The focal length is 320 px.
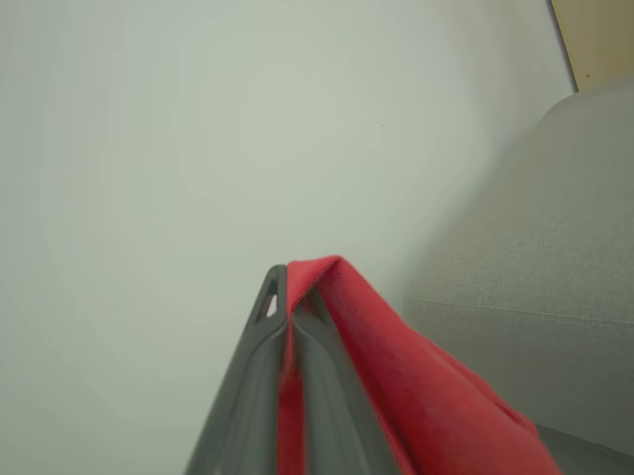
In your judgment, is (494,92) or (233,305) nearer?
(233,305)

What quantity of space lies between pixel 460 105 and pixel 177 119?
0.89m

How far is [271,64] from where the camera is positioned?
703mm

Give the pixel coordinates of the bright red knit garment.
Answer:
[401, 369]

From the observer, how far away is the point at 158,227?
1.898ft

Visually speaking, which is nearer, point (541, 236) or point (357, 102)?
point (541, 236)

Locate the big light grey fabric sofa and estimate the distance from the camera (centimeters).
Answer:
[584,251], 46.8 centimeters

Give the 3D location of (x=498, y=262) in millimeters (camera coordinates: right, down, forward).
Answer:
(304, 42, 550)

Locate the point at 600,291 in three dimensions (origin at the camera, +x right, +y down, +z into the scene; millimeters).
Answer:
(363, 69, 415)

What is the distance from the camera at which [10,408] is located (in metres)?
0.45

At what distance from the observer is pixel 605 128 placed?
0.74 meters

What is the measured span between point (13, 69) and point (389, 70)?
82.6 cm

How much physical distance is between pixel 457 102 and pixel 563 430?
0.93 meters

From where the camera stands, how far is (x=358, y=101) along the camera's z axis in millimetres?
836

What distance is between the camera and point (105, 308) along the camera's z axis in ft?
1.73

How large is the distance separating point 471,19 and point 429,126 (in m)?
0.48

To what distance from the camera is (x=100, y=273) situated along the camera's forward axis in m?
0.53

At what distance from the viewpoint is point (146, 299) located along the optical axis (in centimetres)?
56.5

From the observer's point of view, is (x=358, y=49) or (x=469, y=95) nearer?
(x=358, y=49)
